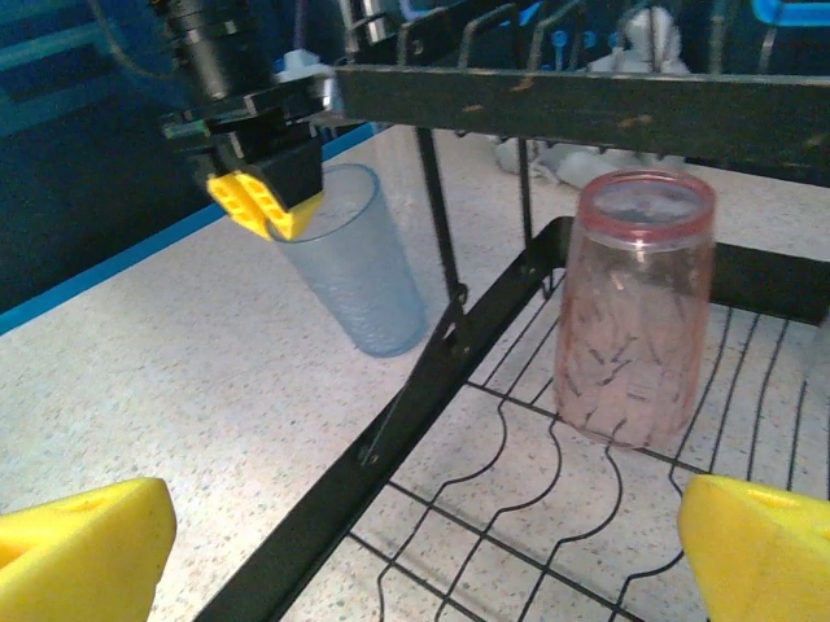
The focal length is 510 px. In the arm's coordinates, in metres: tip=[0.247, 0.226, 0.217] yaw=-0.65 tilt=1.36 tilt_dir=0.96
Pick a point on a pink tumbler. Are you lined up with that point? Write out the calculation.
Pink tumbler: pixel (638, 281)
Spot straight below the gripper: below the image
Error right in the image: about 0.091 m
Error up in the image: about 0.143 m
Image right, in the arm's axes = (cos(yaw), sin(yaw)) = (cos(-0.65), sin(-0.65)) = (0.796, -0.605)
Image up, in the arm's axes = (-sin(yaw), cos(yaw)) = (0.605, 0.796)
Move = error right * image right + error up * image up = 0.091 * (0.796, -0.605) + 0.143 * (0.605, 0.796) = (0.159, 0.059) m
Target = tip + move = (0.247, 0.226) + (0.159, 0.059) = (0.406, 0.285) m
Length of the move = sqrt(0.159^2 + 0.059^2) = 0.170 m
Lined up (within 0.02 m)? 0.170 >= 0.02, so no
